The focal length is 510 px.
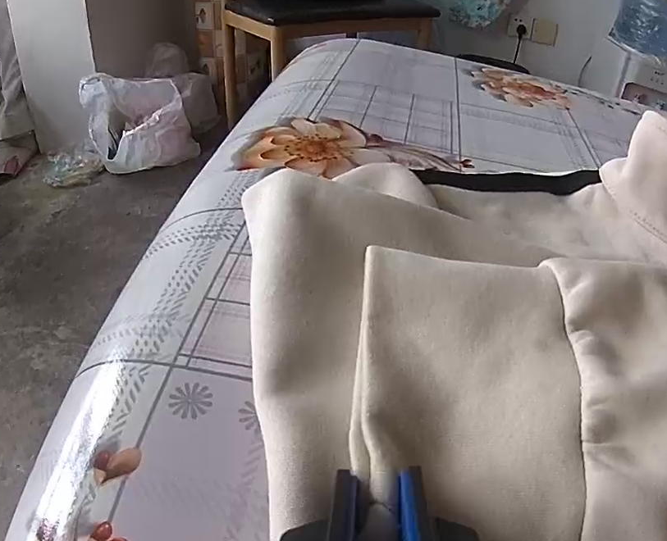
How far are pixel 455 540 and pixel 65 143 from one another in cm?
160.5

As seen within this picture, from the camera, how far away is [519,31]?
1.53 meters

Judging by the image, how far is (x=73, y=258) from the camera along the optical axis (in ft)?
3.30

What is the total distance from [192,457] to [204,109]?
54.87 inches

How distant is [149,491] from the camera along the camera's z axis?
136 millimetres

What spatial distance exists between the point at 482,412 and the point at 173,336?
11.6 cm

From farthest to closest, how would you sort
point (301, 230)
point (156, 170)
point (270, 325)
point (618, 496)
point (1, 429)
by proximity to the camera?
point (156, 170) → point (1, 429) → point (301, 230) → point (270, 325) → point (618, 496)

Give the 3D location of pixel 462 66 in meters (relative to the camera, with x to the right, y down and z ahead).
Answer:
(0.125, -0.212, 0.473)

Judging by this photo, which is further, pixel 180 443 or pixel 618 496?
pixel 180 443

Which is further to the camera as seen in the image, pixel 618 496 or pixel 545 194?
pixel 545 194

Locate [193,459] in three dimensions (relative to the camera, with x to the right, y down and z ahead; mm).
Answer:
(-45, 57, 145)

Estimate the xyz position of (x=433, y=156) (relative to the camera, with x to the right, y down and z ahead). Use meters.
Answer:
(0.061, -0.073, 0.307)

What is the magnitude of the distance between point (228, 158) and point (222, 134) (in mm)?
1183

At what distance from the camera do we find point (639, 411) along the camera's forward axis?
12.7 centimetres

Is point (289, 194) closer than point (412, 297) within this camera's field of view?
No

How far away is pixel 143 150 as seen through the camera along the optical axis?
3.983 feet

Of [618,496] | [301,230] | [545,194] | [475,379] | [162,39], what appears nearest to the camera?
[618,496]

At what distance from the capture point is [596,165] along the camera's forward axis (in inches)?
12.79

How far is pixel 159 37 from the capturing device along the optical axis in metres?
1.44

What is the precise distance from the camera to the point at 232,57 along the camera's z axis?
123.7cm

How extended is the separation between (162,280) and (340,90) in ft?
0.77

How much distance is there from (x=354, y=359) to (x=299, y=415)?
1.07 inches

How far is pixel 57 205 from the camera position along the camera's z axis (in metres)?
1.18
